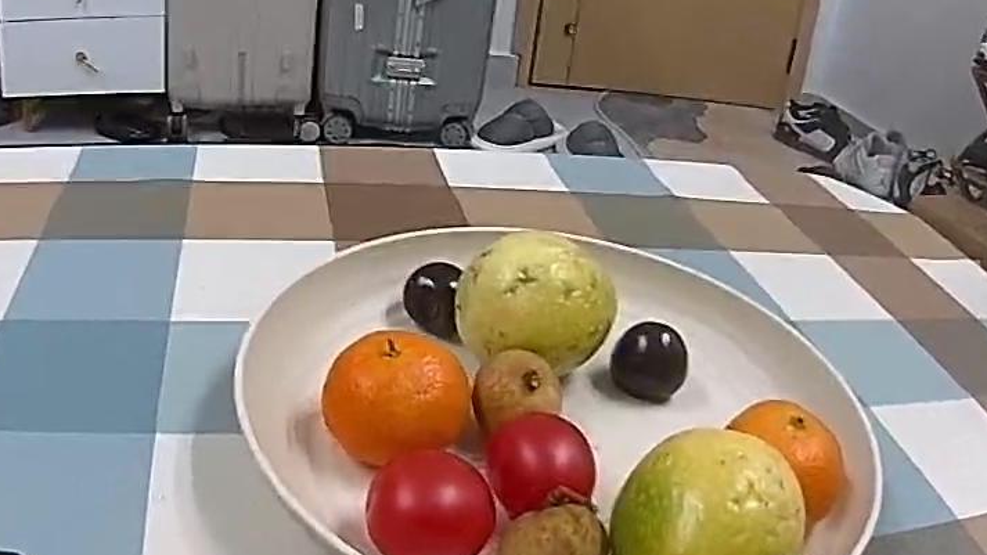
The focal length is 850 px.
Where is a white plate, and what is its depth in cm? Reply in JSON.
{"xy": [745, 355], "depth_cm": 29.9}
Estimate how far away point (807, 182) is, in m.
0.525
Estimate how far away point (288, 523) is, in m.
0.228
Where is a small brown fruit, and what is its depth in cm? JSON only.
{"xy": [514, 386], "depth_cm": 24.4}
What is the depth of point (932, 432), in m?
0.291
